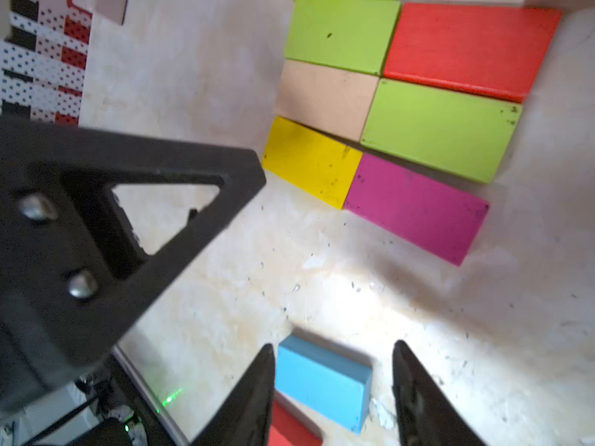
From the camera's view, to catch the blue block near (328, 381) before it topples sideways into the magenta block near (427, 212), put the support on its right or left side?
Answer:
right
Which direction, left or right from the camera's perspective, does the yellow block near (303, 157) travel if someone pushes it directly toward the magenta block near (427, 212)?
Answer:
right
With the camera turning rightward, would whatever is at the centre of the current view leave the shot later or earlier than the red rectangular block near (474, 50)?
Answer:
earlier
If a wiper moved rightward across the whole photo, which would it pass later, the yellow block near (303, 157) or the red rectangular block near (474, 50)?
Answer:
the red rectangular block
